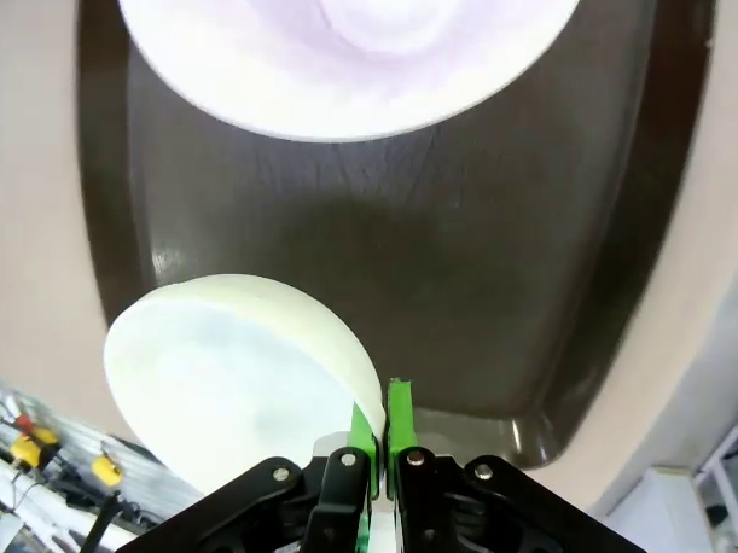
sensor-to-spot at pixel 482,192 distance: 7.5 inches
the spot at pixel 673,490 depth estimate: 53.5 inches
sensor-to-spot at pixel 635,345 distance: 8.5 inches
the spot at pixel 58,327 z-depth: 11.5 inches
